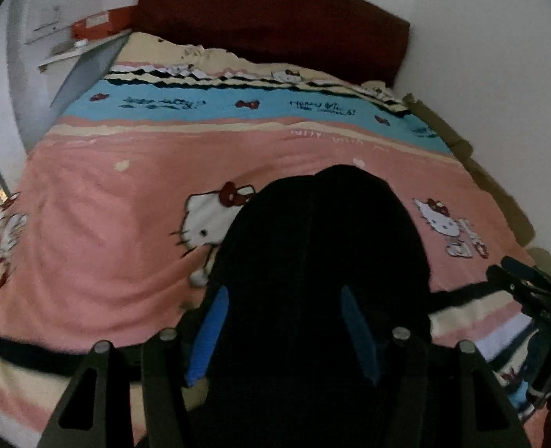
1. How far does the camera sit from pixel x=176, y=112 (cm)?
56.7
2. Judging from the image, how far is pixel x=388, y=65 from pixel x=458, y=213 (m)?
1.043
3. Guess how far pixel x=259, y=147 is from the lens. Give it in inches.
20.3
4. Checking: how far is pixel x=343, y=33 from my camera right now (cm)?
91.0
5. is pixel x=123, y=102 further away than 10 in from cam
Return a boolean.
true
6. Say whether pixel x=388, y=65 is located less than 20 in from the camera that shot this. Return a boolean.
false
